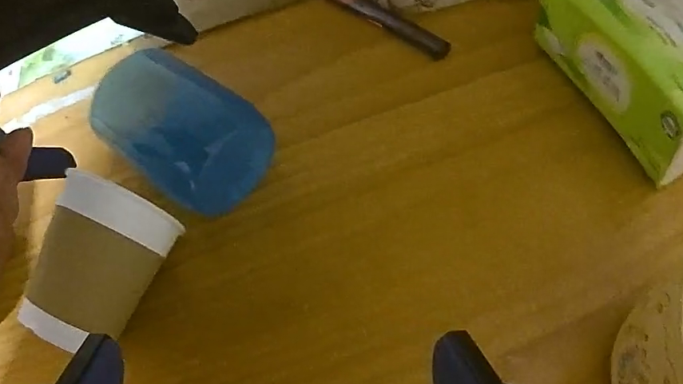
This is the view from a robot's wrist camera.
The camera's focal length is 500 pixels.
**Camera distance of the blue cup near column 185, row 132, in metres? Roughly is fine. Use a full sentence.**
From where the picture was taken, the blue cup near column 185, row 132 is about 0.25 m away.

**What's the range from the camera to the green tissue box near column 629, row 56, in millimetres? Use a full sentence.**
The green tissue box near column 629, row 56 sits 194 mm from the camera.

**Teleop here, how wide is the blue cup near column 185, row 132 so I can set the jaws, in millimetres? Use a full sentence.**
Side to side, the width of the blue cup near column 185, row 132 is about 64 mm.

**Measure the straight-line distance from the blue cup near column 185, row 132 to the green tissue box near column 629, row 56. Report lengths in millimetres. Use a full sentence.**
The distance of the blue cup near column 185, row 132 from the green tissue box near column 629, row 56 is about 233 mm.

